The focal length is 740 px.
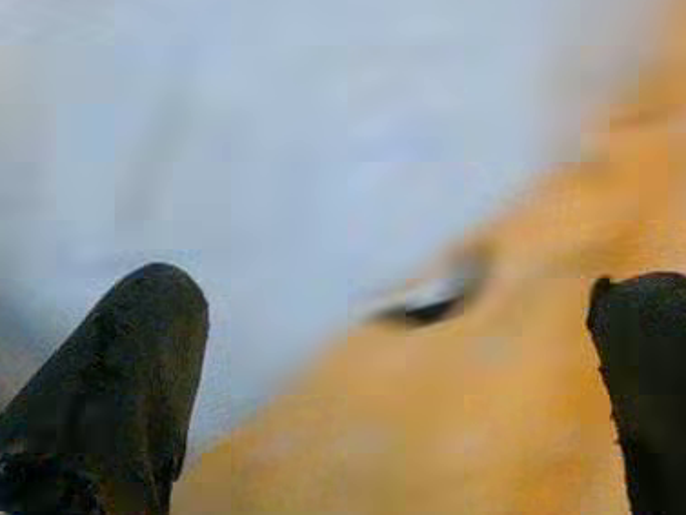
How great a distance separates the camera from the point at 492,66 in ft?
0.973

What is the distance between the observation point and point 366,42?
0.993 feet

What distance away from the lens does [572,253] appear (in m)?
0.212

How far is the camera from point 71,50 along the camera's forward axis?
0.302m

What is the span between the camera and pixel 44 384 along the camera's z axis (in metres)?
0.072

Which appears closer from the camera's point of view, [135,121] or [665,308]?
[665,308]

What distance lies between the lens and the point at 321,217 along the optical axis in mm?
257

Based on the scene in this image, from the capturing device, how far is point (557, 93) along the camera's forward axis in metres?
0.289

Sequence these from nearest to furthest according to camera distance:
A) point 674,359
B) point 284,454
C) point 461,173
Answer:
point 674,359 → point 284,454 → point 461,173

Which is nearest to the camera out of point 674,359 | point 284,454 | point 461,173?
point 674,359

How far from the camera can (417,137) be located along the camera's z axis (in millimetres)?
273

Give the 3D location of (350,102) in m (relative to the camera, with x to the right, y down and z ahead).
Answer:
(0.003, -0.060, 0.283)

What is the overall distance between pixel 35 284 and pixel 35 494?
8.91 inches

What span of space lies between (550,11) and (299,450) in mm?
224

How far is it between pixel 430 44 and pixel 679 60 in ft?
0.350

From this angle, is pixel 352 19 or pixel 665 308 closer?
pixel 665 308

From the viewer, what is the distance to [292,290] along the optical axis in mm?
245

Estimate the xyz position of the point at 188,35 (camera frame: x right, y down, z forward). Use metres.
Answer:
(-0.065, -0.093, 0.305)

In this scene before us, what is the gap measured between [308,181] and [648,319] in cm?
18.8

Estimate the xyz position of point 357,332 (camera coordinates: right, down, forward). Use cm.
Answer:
(0.5, 2.3, 22.6)

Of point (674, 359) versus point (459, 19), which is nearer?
point (674, 359)

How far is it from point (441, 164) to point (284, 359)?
0.092 m

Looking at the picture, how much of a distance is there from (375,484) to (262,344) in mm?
64
